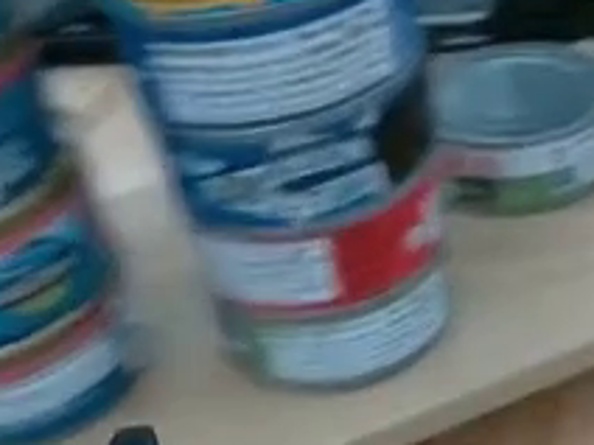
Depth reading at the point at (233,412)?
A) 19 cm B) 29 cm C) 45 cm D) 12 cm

B

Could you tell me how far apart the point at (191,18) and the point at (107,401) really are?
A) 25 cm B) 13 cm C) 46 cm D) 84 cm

B

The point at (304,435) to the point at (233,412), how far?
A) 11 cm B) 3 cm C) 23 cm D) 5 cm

B

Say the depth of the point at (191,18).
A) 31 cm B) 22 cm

B

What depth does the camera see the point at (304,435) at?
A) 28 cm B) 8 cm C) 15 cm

A

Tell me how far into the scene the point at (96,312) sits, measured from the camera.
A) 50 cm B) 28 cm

B

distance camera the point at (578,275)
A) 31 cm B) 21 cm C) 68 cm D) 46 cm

A

